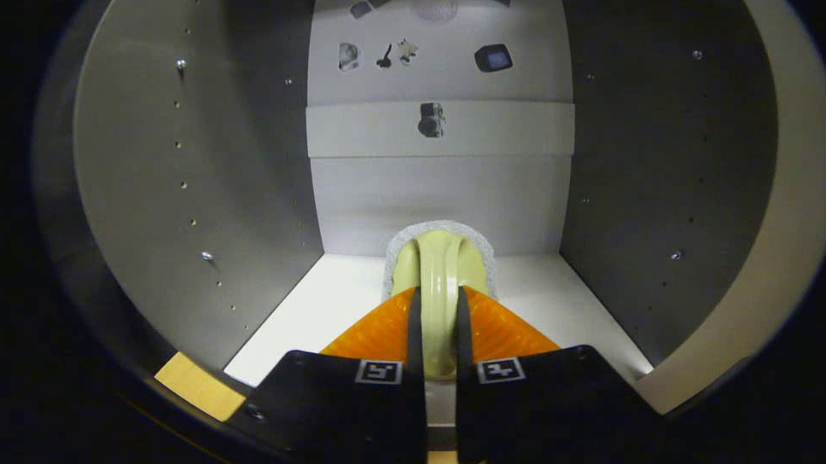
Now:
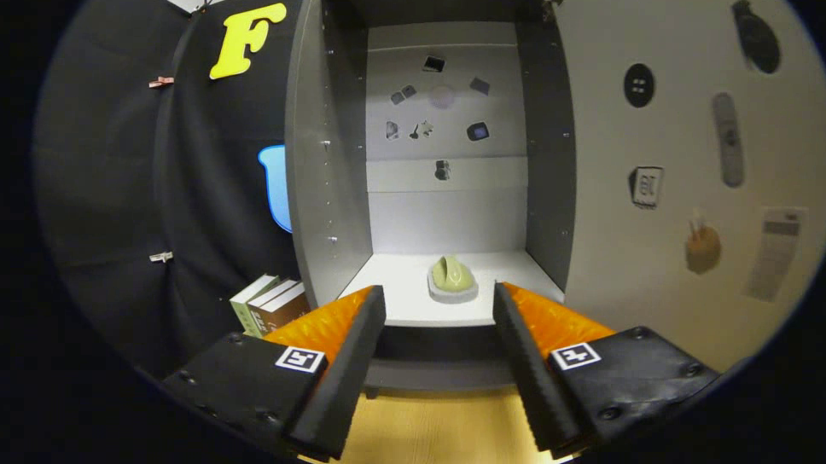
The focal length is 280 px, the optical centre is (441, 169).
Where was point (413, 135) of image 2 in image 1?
[383, 61]
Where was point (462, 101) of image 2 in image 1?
[468, 12]
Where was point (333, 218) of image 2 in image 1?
[202, 215]
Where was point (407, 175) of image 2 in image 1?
[372, 128]
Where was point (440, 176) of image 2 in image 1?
[428, 129]
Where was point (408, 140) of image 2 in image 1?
[374, 70]
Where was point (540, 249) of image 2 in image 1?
[595, 262]
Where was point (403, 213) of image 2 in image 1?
[365, 193]
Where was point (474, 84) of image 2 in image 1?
out of view
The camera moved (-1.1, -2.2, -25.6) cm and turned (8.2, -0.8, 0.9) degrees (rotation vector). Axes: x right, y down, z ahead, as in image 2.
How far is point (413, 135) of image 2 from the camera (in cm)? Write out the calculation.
Same point in image 1: (383, 61)
Lens distortion: too large to triangulate
Estimated depth ~ 61.3 cm
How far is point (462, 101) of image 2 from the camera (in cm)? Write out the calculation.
Same point in image 1: (468, 12)
Lens distortion: too large to triangulate
Estimated depth ~ 60.8 cm
